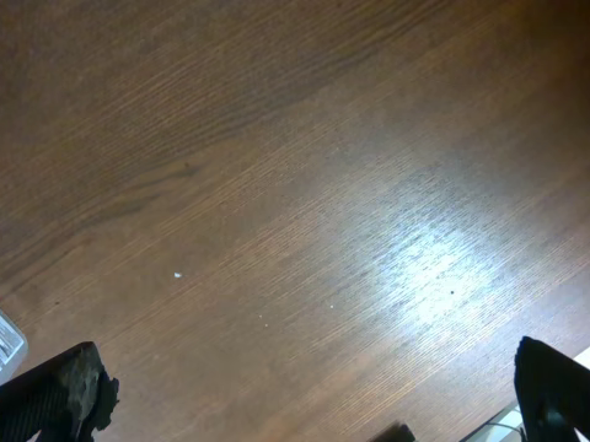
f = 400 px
Looking at this photo, what's the depth of the point at x=377, y=131? Answer in cm. No need to be exact.
=> Maybe 32 cm.
Looking at this photo, what's the depth of the point at x=369, y=361? Answer in cm. No need to be exact.
=> Maybe 37 cm.
Looking at this photo, what's the depth of the point at x=263, y=55? Answer in cm. No need to be exact.
=> Maybe 29 cm.
Looking at this photo, what's the depth of the point at x=323, y=62? Answer in cm. No need to be exact.
=> Maybe 30 cm.
Looking at this photo, what's the depth of the point at x=116, y=129? Answer in cm. No need to be exact.
=> Maybe 29 cm.
Looking at this photo, what's the depth of the point at x=30, y=421? Answer in cm. No need to be exact.
=> Maybe 7 cm.
